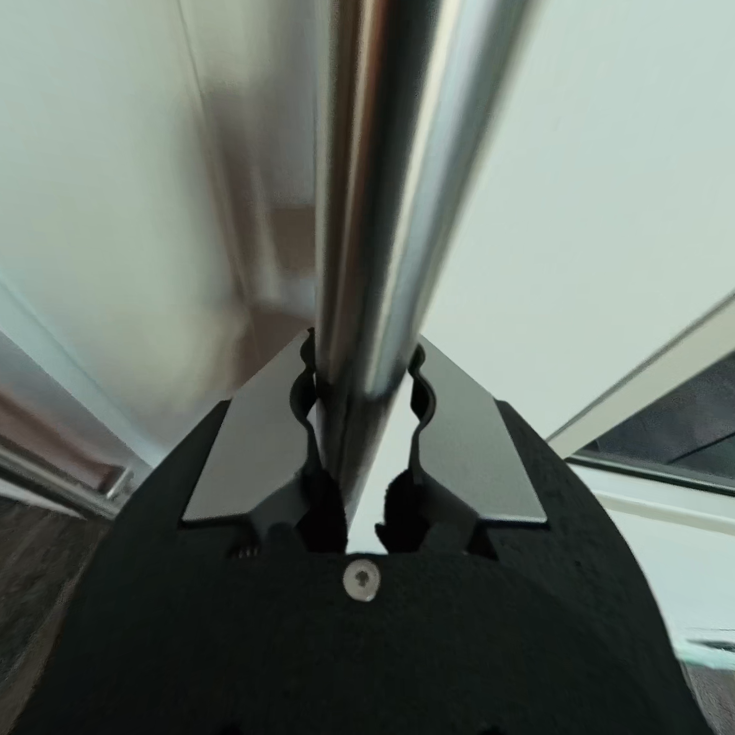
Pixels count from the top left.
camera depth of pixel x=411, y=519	28 centimeters
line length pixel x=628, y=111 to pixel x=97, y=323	33 centimeters
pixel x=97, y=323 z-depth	24 centimeters
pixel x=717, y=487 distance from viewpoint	27 centimeters
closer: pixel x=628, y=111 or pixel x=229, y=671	Pixel x=229, y=671
